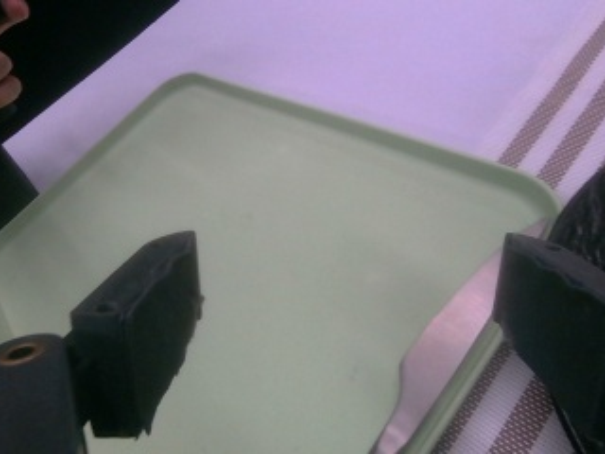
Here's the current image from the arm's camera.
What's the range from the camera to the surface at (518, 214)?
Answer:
About 20.0 centimetres
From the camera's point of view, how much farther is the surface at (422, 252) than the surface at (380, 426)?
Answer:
About 3.7 centimetres
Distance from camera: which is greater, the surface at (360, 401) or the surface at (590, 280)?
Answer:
The surface at (360, 401)
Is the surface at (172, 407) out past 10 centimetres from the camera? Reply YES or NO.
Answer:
YES
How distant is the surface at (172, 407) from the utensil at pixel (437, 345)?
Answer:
About 14.0 centimetres
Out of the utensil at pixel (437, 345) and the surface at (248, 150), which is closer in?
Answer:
The utensil at pixel (437, 345)
